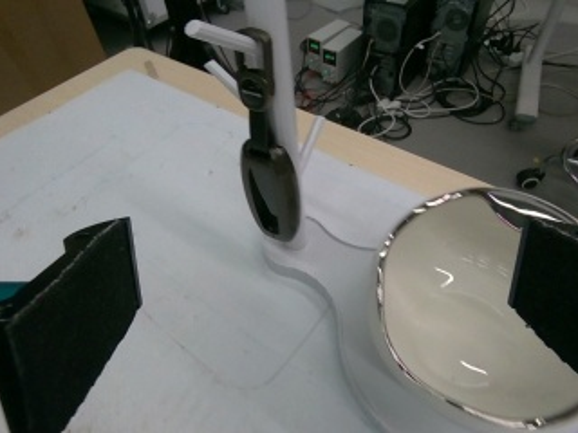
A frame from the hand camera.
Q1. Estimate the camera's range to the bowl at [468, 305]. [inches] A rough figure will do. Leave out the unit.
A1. 11

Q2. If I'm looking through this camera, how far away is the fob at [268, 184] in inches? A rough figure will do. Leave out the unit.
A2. 10

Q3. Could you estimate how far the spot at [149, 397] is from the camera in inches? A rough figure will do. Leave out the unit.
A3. 11

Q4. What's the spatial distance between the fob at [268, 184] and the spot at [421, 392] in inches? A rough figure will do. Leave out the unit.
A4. 6

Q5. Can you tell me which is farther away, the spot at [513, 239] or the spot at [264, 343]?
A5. spot at [264, 343]

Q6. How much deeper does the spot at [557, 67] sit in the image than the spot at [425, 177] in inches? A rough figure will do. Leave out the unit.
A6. 52

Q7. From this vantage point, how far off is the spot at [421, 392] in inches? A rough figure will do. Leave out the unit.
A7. 8

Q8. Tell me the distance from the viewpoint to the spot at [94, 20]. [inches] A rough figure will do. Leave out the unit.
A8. 89

